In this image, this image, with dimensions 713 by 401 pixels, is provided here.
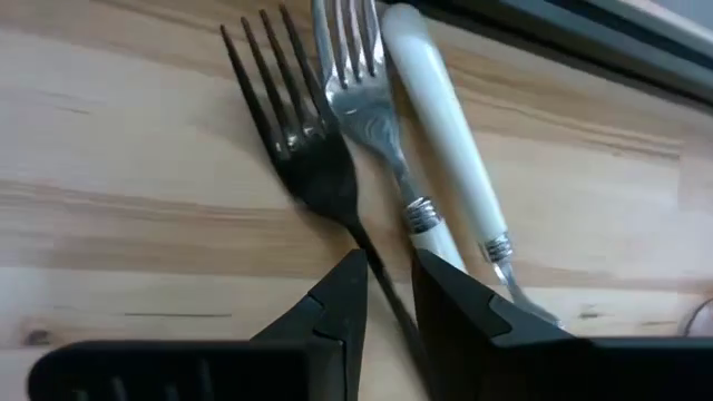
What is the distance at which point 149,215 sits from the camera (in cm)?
9.4

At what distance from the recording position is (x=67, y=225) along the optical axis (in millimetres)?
87

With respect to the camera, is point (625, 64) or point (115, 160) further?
point (625, 64)

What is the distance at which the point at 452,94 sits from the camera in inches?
4.66

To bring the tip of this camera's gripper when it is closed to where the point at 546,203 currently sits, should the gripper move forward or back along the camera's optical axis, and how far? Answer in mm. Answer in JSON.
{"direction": "forward", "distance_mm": 37}

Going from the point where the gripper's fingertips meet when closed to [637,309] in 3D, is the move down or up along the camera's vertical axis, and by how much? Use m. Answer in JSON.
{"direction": "down", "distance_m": 0.031}

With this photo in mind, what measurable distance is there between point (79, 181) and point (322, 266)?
0.221ft

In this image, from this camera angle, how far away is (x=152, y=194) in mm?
94

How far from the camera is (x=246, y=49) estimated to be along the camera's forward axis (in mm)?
100

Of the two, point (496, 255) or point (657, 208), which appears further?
point (657, 208)

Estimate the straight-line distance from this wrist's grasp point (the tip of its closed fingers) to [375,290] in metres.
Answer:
0.01

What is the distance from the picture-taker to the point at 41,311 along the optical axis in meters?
0.09

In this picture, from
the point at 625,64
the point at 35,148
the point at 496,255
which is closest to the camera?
the point at 35,148

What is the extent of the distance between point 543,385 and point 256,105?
90 millimetres

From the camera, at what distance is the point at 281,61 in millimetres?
100

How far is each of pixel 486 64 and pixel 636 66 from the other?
0.08m

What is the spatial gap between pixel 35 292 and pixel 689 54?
0.826 ft

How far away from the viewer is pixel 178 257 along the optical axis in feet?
0.32

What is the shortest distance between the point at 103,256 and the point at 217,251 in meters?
0.03

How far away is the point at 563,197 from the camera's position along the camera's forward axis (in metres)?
0.15

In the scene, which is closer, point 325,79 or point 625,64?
point 325,79

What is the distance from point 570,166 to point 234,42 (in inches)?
5.41

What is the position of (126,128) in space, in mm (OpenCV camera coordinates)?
(-59, -19, 92)

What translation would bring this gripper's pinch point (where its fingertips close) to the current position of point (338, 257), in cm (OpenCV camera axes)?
(-1.7, -0.2, 0.4)

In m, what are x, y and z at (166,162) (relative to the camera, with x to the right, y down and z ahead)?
(-0.051, -0.011, 0.095)

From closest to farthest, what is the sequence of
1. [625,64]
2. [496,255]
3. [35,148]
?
1. [35,148]
2. [496,255]
3. [625,64]

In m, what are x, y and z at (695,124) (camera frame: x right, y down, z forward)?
(0.173, -0.041, 0.183)
